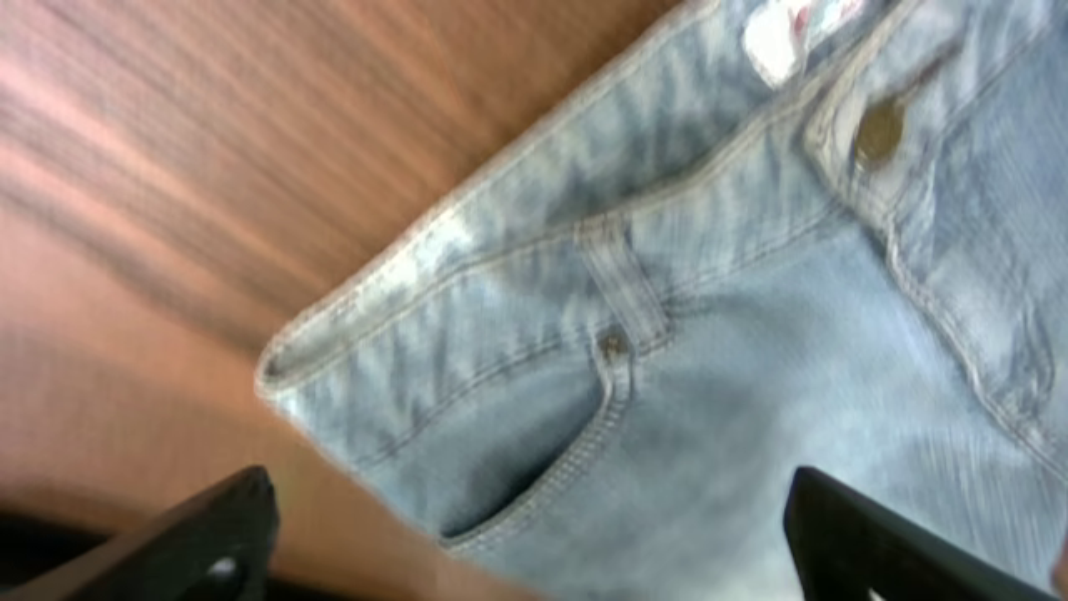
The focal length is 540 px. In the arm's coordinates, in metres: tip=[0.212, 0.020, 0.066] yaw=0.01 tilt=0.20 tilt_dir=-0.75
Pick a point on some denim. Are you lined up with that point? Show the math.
Denim: pixel (688, 309)
Where the gripper would land: (495, 272)
Offset right in the picture ≈ 0.061 m
Offset up in the picture ≈ -0.017 m
Picture right, in the arm's axes = (cos(yaw), sin(yaw)) = (cos(0.01), sin(0.01)) = (1.000, 0.010)
Picture up, in the arm's axes = (-sin(yaw), cos(yaw)) = (-0.010, 1.000)
Move = offset right × picture right + offset up × picture up = 0.061 × (1.000, 0.010) + (-0.017) × (-0.010, 1.000) = (0.061, -0.016) m
New position = tip + move = (0.212, 0.020) + (0.061, -0.016) = (0.273, 0.004) m
Distance to move = √(0.061² + (-0.016)²) = 0.063 m
Lined up (within 0.02 m)? 0.063 ≥ 0.02, so no
